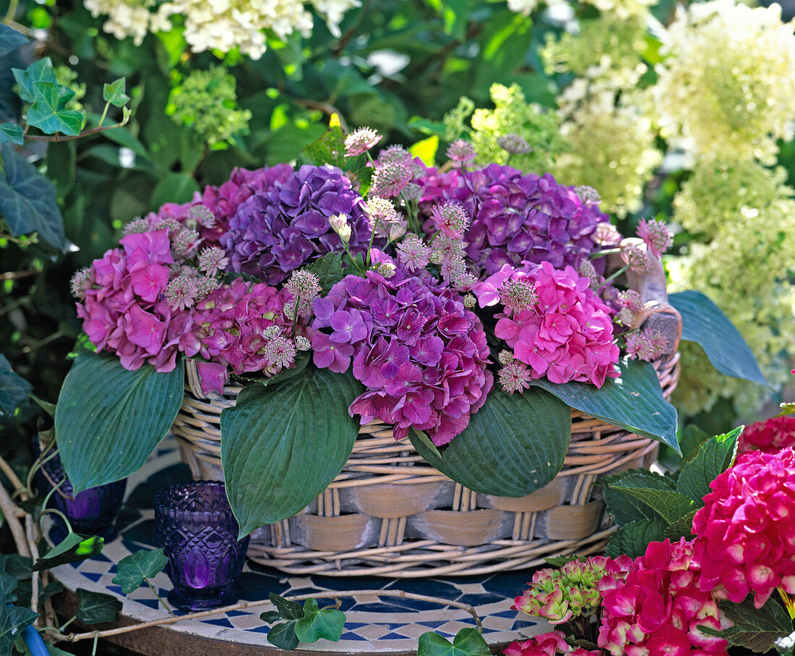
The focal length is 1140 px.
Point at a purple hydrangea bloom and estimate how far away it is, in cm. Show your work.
Location: (516, 216)
Edges: (423, 191), (595, 243)
Apparent size = √((595 - 423)² + (243 - 191)²) = 180 px
Physical size ≈ 14.7 cm
Depth = focal length · physical size / apparent size = 1140 · 14.7 / 180 = 93.1 cm
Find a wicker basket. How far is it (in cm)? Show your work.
Location: (431, 504)
Edges: (196, 476), (650, 464)
Apparent size = √((650 - 196)² + (476 - 464)²) = 454 px
Physical size ≈ 36.2 cm
Depth = focal length · physical size / apparent size = 1140 · 36.2 / 454 = 90.9 cm
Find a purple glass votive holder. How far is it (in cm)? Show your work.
Location: (199, 544)
Edges: (189, 483), (209, 607)
Apparent size = √((209 - 189)² + (607 - 483)²) = 126 px
Physical size ≈ 9.5 cm
Depth = focal length · physical size / apparent size = 1140 · 9.5 / 126 = 86.0 cm
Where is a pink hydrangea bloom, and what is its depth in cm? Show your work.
Location: (405, 351)
Edges: (331, 291), (477, 409)
Apparent size = √((477 - 331)² + (409 - 291)²) = 188 px
Physical size ≈ 13.7 cm
Depth = focal length · physical size / apparent size = 1140 · 13.7 / 188 = 83.1 cm
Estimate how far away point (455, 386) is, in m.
0.83
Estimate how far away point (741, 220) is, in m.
1.16
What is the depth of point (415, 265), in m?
0.85
